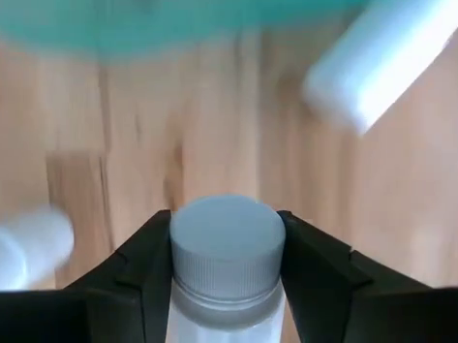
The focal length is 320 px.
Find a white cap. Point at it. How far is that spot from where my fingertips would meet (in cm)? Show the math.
Where the fingertips would meet: pixel (230, 223), depth ≈ 10.9 cm
White cap: pixel (227, 228), depth ≈ 9.0 cm
Forward = object depth − fingertip depth = 9.0 − 10.9 = -1.9 cm
Right of the fingertips ≈ -0.3 cm
Down from the fingertips ≈ -0.2 cm
Total distance = √(forward² + right² + down²) = √((-1.9)² + (-0.3)² + (-0.2)²) = 1.9 cm
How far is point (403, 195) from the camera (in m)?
0.181
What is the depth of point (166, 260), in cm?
8.2
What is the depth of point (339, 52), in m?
0.146
